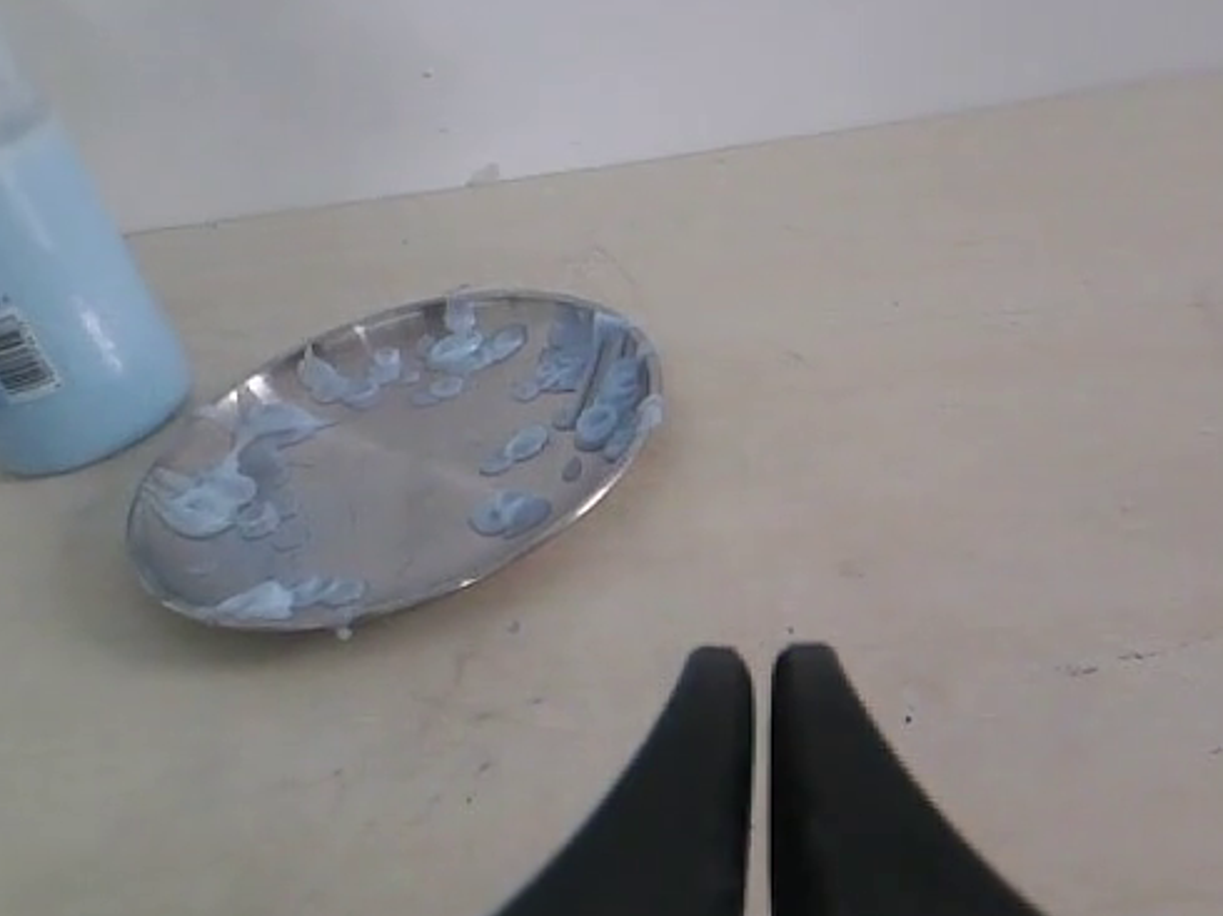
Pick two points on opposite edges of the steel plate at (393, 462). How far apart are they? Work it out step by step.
Actual span ~ 20.7 cm
Edge pixels: (133, 563), (657, 355)
Apparent span = sqrt((657 - 133)**2 + (563 - 355)**2) = 564 px
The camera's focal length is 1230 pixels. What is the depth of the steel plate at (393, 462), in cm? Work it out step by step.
Distance = focal length * actual span / apparent span = 1230 * 20.7 / 564 = 45.1 cm
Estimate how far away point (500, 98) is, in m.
0.697
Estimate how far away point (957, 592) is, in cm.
37.9
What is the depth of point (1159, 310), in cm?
49.1
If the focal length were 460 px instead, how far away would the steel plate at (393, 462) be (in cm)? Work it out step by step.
Distance = focal length * actual span / apparent span = 460 * 20.7 / 564 = 16.9 cm
